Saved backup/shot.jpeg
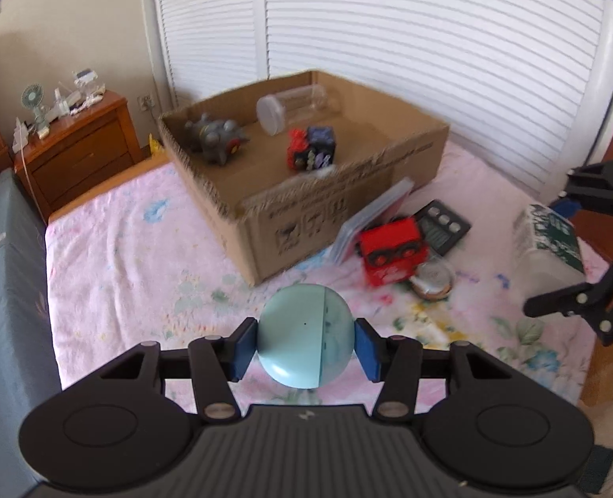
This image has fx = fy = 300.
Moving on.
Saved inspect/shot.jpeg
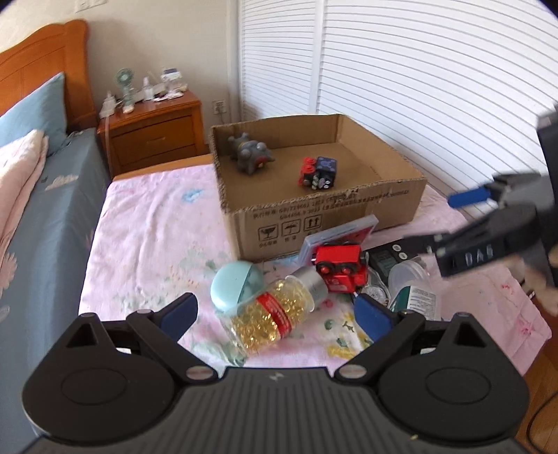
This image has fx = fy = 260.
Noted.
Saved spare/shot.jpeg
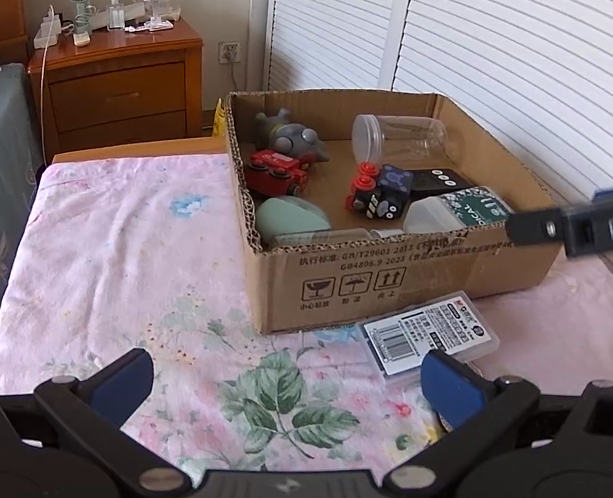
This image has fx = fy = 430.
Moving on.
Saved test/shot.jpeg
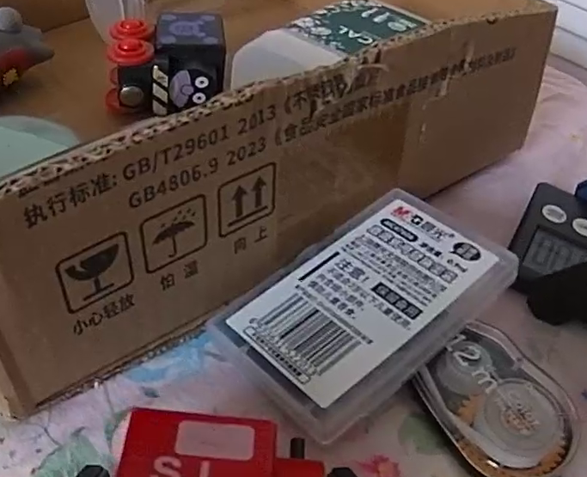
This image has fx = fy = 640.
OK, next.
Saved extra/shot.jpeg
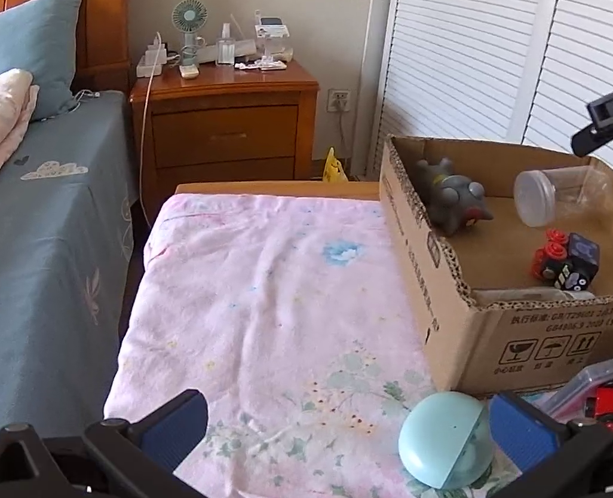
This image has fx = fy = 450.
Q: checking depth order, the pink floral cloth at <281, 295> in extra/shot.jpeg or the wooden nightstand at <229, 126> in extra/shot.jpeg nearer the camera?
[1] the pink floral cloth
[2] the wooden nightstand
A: [1] the pink floral cloth
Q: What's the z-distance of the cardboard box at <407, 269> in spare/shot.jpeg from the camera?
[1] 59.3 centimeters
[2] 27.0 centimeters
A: [2] 27.0 centimeters
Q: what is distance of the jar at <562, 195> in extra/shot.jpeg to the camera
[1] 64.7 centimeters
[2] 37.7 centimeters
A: [2] 37.7 centimeters
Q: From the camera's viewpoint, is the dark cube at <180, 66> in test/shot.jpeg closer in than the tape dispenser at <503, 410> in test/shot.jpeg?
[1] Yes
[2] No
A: [2] No
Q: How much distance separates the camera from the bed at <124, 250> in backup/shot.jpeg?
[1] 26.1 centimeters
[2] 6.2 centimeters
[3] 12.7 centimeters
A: [1] 26.1 centimeters
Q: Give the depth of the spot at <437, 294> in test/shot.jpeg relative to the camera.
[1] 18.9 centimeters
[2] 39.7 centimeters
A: [1] 18.9 centimeters
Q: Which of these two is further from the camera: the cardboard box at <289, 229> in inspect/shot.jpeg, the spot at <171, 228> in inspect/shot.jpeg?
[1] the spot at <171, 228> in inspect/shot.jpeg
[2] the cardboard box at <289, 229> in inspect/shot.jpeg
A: [1] the spot at <171, 228> in inspect/shot.jpeg
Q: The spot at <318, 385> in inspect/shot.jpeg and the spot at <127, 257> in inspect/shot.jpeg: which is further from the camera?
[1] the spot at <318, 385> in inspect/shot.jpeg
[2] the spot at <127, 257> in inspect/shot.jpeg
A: [2] the spot at <127, 257> in inspect/shot.jpeg
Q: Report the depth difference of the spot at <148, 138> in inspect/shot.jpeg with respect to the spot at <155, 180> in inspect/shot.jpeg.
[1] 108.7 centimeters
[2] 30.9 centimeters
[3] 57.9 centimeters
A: [3] 57.9 centimeters
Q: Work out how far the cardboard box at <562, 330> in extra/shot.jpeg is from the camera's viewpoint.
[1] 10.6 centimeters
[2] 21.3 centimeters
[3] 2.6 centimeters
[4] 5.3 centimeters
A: [2] 21.3 centimeters
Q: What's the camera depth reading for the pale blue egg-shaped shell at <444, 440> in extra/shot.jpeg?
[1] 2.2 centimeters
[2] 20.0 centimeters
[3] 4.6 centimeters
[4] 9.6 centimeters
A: [2] 20.0 centimeters
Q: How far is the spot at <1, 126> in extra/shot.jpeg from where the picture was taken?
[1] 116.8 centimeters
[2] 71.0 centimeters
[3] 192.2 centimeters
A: [2] 71.0 centimeters
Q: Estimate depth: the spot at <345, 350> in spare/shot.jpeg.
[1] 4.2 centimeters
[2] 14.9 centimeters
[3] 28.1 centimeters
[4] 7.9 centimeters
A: [3] 28.1 centimeters
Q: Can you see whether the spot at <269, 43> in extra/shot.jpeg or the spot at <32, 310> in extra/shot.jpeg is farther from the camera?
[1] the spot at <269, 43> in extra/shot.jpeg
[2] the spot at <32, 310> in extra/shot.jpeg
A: [1] the spot at <269, 43> in extra/shot.jpeg
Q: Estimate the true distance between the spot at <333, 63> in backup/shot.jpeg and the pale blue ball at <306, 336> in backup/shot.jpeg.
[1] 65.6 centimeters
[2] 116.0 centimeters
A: [1] 65.6 centimeters
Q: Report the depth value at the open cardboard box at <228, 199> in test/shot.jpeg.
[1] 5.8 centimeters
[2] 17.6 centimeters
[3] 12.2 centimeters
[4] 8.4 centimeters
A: [2] 17.6 centimeters
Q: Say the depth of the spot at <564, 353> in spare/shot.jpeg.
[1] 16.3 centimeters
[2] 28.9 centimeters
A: [2] 28.9 centimeters
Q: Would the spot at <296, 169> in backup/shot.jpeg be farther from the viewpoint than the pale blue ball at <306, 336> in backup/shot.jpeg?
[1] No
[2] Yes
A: [2] Yes
